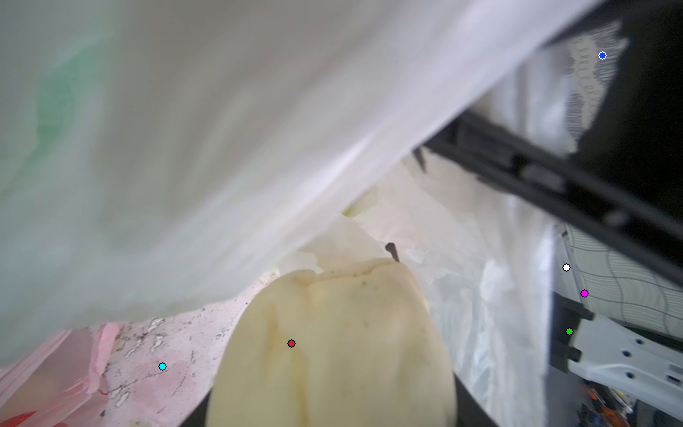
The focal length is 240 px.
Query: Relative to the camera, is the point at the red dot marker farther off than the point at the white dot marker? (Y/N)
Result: N
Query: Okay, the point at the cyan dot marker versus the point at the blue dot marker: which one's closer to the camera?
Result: The point at the cyan dot marker.
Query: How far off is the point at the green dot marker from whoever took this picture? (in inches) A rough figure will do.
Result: I'd say 11 inches.
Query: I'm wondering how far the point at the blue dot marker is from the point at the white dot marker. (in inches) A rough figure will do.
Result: That's roughly 16 inches.
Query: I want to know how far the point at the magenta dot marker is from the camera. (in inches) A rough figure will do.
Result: 22 inches or so.
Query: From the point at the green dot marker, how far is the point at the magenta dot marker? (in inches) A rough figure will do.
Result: Approximately 17 inches.
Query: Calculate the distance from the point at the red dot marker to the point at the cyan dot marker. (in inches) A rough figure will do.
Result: Best guess: 12 inches.
